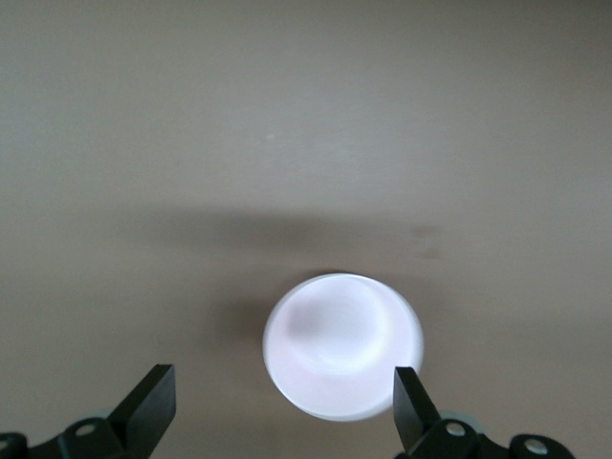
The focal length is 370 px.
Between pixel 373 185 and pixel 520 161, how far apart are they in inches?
4.88

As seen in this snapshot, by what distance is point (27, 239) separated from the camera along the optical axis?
307 millimetres

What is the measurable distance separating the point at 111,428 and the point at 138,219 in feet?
0.76

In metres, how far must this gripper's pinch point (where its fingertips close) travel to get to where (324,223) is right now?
0.17

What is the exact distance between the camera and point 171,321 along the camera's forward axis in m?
0.32

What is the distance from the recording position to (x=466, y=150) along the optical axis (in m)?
0.30

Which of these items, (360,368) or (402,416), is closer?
(402,416)

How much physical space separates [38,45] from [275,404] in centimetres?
35.1

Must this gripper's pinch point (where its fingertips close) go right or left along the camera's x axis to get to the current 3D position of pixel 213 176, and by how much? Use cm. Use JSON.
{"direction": "left", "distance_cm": 6.8}

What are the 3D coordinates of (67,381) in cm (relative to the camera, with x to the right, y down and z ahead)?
(-21.4, 13.1, 32.5)

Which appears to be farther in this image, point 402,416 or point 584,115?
point 584,115

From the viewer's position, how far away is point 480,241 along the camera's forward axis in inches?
12.38

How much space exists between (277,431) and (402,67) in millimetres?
329

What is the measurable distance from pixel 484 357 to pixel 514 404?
0.05 metres

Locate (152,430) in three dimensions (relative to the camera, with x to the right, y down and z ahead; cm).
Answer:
(-5.4, 6.8, 12.7)

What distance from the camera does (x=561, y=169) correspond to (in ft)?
1.00

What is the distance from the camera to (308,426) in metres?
0.33

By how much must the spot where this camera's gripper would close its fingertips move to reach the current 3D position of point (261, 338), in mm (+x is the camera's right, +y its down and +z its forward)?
(-31, 29, 160)

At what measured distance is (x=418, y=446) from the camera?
0.323ft

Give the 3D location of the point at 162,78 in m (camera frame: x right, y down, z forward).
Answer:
(-0.117, -0.123, 0.292)

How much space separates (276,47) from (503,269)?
26.4 centimetres

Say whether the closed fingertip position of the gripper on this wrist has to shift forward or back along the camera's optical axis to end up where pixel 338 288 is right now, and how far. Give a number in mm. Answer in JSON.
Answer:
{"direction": "forward", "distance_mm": 143}

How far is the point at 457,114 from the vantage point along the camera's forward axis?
301 mm

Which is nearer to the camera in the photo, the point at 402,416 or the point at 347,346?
the point at 402,416

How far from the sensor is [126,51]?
28.8 cm
